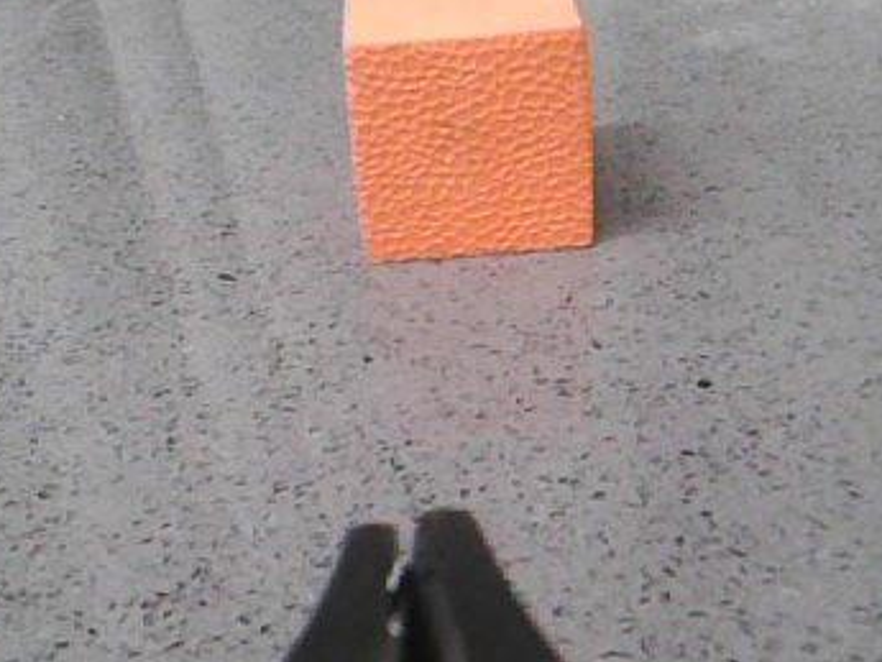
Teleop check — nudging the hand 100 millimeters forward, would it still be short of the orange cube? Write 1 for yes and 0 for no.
1
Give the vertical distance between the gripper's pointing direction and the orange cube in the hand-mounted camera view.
Jog 14 millimeters up.
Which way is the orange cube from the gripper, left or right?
Right.
